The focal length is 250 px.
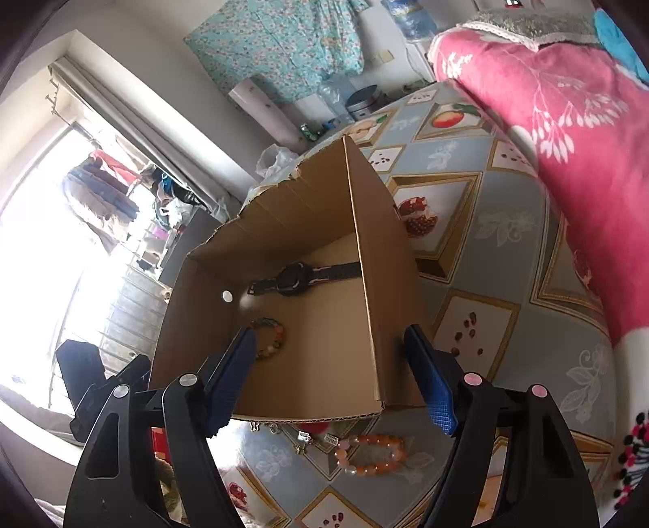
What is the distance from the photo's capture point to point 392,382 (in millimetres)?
94

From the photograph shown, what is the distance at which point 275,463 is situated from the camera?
204 mm

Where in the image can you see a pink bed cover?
(568,134)

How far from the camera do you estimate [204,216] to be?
1461 millimetres

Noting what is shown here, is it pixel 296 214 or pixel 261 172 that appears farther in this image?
pixel 261 172

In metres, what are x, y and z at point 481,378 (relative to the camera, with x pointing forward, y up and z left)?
(0.069, -0.038, -0.052)

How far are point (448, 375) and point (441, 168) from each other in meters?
0.267

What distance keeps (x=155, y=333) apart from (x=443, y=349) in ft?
8.876

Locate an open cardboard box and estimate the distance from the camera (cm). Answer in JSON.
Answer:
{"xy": [385, 292], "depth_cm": 12.7}

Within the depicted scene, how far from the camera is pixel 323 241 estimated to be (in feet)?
1.049

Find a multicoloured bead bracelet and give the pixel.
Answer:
[270, 338]

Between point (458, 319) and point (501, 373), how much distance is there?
0.194 feet

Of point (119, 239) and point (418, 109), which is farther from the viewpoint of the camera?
point (119, 239)

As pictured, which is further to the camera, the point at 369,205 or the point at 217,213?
the point at 217,213

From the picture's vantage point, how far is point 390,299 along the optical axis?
13.1 cm

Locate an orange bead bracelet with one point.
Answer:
[370, 454]

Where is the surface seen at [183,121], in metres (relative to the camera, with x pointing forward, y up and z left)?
(1.279, 1.003, 1.021)

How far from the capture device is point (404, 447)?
0.152 meters

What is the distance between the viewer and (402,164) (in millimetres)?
321

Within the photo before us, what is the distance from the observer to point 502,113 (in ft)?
0.860

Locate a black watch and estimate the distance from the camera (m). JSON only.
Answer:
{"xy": [295, 278], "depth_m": 0.311}

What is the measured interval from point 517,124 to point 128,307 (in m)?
2.817
